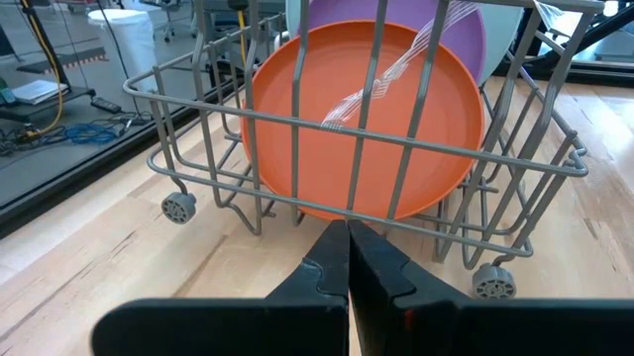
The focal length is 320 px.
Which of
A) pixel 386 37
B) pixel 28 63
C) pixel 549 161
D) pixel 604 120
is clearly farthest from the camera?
pixel 28 63

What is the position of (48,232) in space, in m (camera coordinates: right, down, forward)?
(-0.243, 0.046, 0.284)

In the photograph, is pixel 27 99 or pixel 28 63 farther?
pixel 28 63

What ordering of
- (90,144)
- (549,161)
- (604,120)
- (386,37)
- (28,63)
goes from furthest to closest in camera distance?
(28,63) > (90,144) > (604,120) > (549,161) > (386,37)

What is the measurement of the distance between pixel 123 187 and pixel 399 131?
11.35 inches

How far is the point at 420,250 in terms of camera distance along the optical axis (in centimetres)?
26.2

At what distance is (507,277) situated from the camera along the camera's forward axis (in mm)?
214

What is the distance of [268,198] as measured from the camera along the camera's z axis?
9.31 inches

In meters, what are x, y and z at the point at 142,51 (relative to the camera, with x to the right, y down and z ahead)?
(-1.470, -1.075, 2.640)

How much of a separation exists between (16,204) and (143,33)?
2856 millimetres

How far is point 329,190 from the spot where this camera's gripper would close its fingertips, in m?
0.15

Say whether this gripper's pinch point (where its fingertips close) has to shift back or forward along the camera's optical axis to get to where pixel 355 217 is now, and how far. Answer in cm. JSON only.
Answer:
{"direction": "forward", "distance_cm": 11.9}

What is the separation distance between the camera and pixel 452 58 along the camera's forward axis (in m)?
0.27

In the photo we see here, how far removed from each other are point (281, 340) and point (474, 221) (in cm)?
29.1

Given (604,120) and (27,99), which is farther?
(27,99)

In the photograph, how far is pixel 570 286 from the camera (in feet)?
0.76

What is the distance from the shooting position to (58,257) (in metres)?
0.26

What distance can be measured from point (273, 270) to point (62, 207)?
232 millimetres

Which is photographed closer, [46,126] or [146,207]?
[146,207]

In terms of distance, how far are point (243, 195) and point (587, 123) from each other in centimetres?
47.7

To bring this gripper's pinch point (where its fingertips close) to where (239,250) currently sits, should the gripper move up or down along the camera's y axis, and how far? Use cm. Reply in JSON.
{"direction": "down", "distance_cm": 3.8}

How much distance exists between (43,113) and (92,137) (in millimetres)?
520

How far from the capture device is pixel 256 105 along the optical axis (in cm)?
27.8

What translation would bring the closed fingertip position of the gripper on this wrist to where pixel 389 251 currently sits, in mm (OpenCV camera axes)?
(8, -1, -29)

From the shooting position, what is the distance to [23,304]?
22.5 centimetres

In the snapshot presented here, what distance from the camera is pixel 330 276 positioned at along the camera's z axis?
68mm

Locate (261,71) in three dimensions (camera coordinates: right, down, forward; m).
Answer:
(-0.051, -0.096, 0.279)
